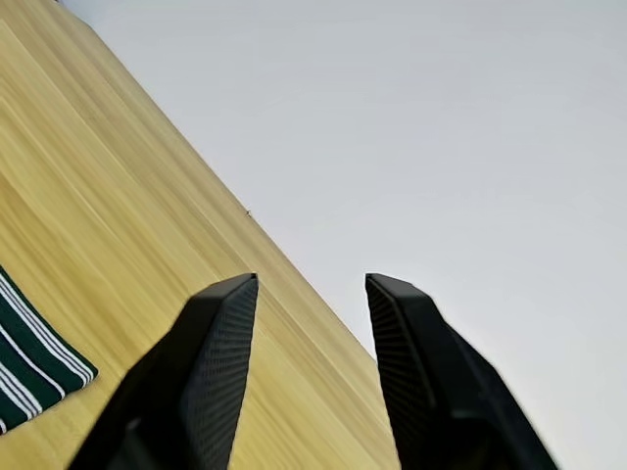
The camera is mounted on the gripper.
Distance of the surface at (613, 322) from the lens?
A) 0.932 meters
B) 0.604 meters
B

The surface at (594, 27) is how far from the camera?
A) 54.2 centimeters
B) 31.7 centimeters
A

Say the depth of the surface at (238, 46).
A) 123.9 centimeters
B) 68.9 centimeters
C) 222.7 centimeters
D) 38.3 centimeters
B

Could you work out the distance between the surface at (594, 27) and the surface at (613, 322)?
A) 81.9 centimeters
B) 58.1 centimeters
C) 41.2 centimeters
B

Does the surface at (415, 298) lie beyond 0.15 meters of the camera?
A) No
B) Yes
A

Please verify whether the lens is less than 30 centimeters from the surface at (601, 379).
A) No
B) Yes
A

